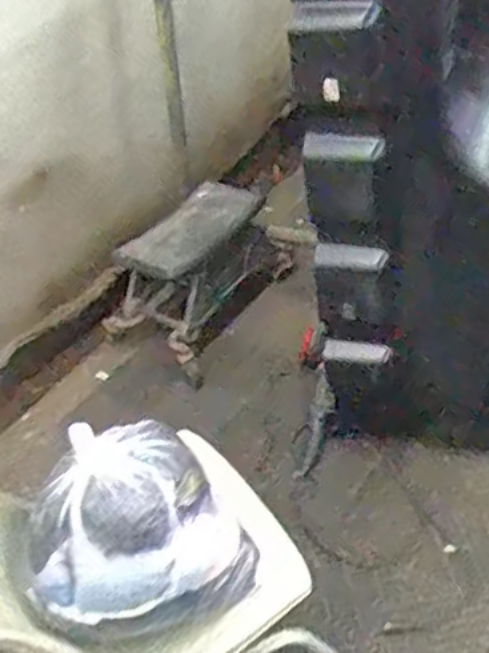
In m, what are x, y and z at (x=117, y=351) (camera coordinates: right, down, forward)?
(-0.387, 0.072, 2.331)

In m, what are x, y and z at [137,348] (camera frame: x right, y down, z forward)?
(-0.323, 0.063, 2.309)

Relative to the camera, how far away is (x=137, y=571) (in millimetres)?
1239

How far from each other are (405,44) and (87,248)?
4.603ft

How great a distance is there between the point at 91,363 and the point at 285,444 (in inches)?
26.67

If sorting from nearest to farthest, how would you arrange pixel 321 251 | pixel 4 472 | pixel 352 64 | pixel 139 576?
pixel 139 576 < pixel 352 64 < pixel 321 251 < pixel 4 472

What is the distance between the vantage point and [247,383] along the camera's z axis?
2208 mm

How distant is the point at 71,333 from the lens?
2496mm

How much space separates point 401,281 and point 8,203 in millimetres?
1187

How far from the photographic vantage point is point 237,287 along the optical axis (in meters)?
2.369

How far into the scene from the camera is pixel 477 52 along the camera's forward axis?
4.522 ft

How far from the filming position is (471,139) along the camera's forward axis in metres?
1.458

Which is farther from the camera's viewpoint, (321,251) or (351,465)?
(351,465)

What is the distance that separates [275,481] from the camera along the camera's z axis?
1936 millimetres

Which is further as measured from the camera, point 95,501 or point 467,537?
point 467,537

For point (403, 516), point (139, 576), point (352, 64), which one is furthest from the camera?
point (403, 516)

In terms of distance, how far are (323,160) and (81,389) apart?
1137mm

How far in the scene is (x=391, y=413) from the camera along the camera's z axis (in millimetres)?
1884

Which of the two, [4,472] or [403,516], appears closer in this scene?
[403,516]

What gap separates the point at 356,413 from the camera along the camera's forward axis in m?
1.917

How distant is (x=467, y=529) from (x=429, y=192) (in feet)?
2.601

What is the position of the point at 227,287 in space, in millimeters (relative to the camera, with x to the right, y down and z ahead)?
(-52, -122, 2297)

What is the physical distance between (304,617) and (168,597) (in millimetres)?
469
